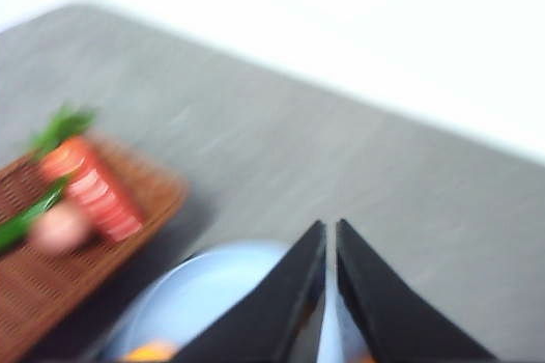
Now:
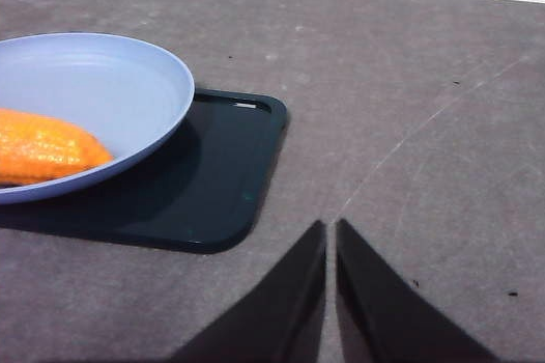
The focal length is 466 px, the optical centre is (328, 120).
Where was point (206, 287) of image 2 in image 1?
out of view
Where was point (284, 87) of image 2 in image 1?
hidden
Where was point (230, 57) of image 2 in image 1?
hidden
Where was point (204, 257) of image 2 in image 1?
out of view
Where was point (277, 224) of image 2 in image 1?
out of view
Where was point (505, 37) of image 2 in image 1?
out of view
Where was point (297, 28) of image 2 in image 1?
[454, 232]
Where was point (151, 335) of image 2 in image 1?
out of view
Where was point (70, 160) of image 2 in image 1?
out of view
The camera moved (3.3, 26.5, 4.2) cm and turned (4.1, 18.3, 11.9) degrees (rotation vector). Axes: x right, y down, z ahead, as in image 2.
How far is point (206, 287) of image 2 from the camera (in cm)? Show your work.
Match in image 1: out of view, so can't triangulate
Depth by eye ≈ 24.1 cm
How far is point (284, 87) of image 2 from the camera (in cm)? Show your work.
Match in image 1: hidden, so can't triangulate
Depth by eye ≈ 41.9 cm
